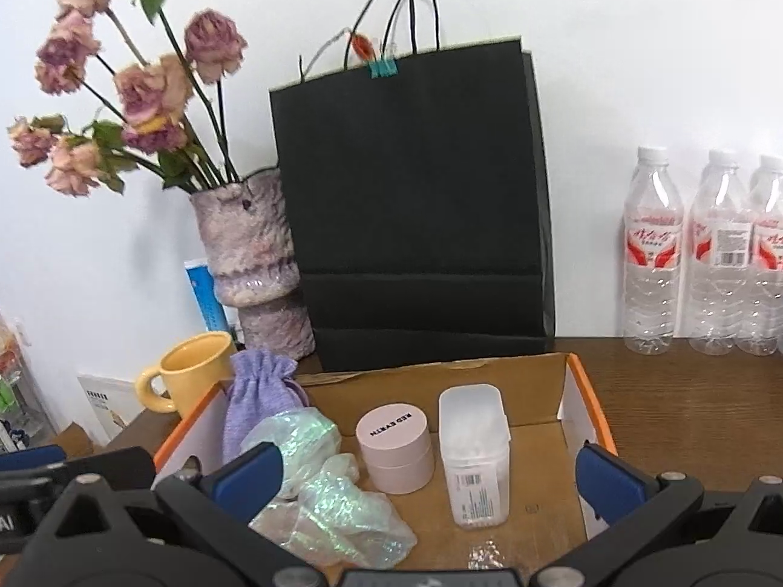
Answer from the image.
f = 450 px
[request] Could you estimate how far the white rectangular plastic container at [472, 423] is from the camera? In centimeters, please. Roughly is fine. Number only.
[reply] 28
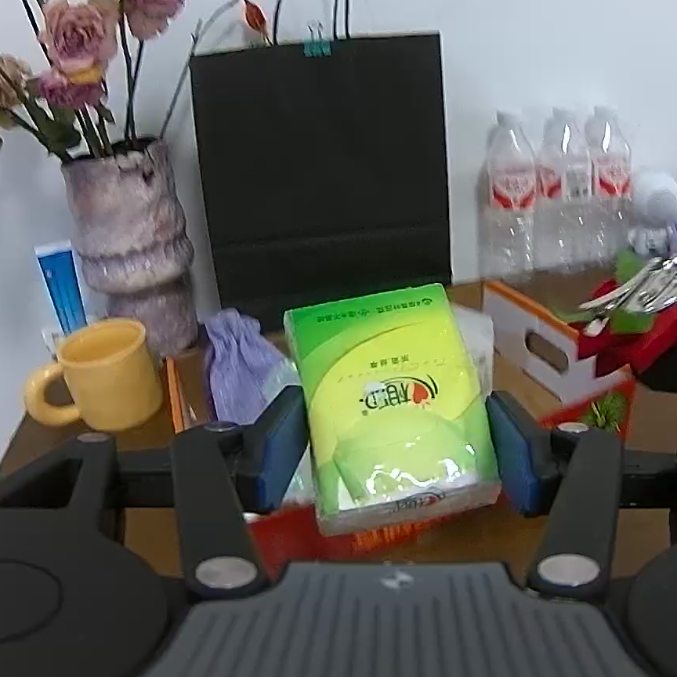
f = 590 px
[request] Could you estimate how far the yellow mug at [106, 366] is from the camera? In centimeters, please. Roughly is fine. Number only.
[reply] 48
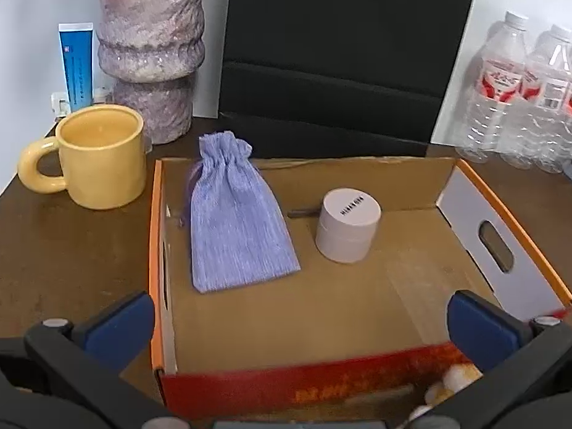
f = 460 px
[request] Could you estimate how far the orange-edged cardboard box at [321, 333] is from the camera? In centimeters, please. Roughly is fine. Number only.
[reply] 37
